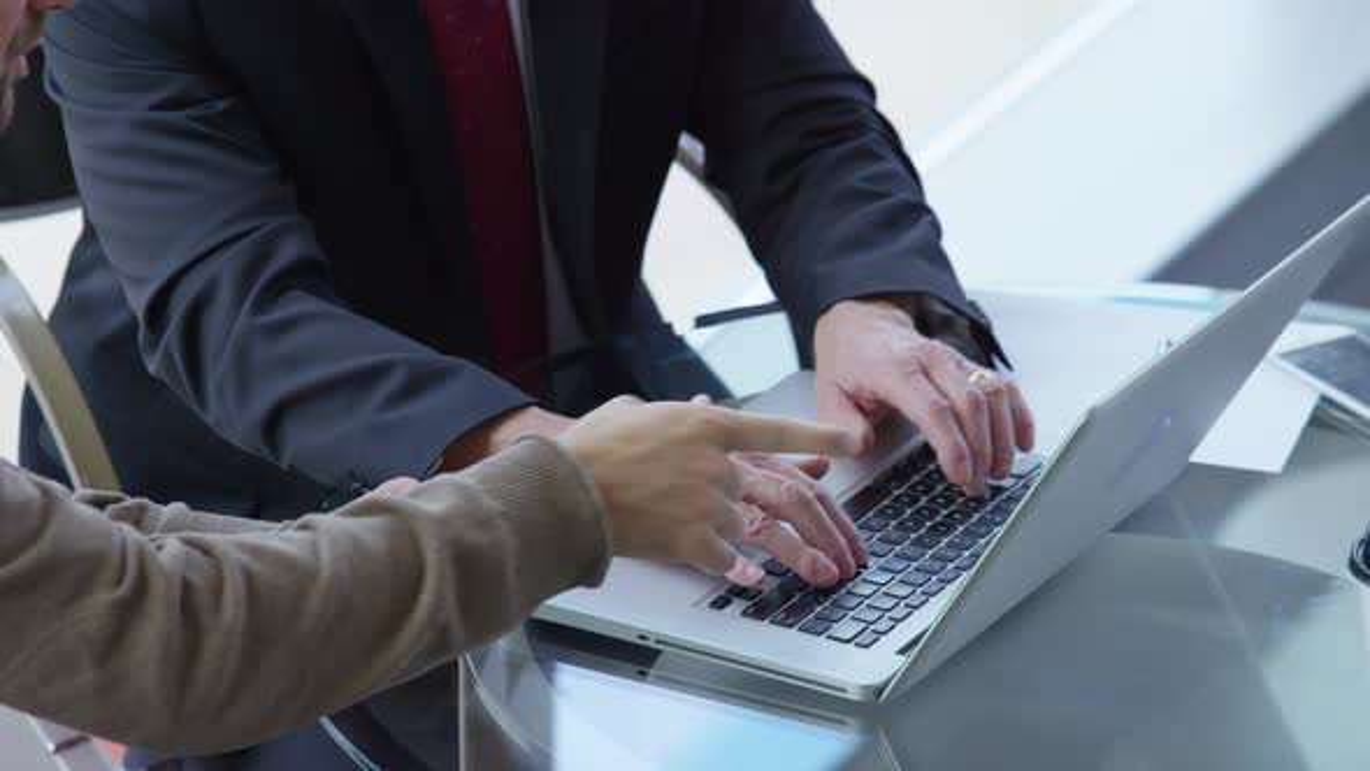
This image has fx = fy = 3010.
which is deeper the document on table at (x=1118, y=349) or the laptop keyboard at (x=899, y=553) That's the document on table.
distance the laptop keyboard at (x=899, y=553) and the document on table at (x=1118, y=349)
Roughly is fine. Close to 37 cm.
